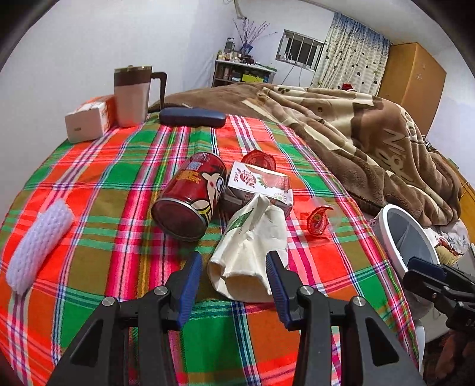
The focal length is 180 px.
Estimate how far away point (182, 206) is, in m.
0.134
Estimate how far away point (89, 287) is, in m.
0.106
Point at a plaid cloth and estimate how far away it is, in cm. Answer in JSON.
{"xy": [112, 252], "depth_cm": 13.7}
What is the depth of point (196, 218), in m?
0.139
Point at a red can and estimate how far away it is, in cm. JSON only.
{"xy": [183, 209], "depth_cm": 13.5}
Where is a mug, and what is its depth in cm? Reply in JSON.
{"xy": [131, 81], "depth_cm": 25.4}
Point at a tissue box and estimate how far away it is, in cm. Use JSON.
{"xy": [246, 180], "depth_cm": 19.2}
